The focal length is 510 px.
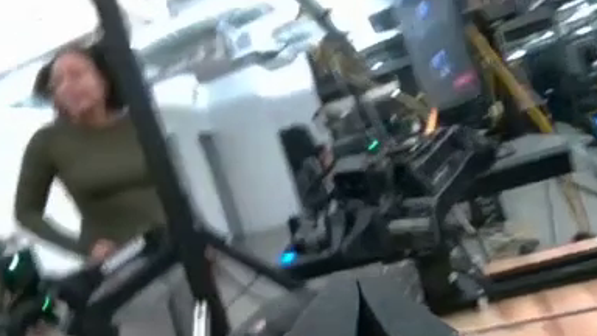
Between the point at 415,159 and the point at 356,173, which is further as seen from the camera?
the point at 415,159

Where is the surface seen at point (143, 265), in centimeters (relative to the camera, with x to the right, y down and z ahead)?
(-26.5, 16.8, 86.5)

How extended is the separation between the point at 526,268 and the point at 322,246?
0.344 metres

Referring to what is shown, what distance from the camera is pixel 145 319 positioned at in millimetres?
873

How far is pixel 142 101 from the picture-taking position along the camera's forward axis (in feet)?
2.527

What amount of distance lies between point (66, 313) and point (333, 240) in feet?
1.723

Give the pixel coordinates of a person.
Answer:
[98,154]

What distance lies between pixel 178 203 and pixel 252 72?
3.752 m

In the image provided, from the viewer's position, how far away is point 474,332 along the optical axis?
626 millimetres

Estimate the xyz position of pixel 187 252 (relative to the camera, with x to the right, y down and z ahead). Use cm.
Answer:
(-17.1, 13.2, 77.9)

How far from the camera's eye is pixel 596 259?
71.0 centimetres

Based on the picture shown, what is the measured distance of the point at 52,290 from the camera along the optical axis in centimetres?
83.1

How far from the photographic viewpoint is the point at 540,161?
1.042 meters

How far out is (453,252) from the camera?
757mm

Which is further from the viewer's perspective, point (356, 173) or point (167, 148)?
point (167, 148)

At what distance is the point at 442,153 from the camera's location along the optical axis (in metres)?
0.856

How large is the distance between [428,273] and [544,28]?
4253mm
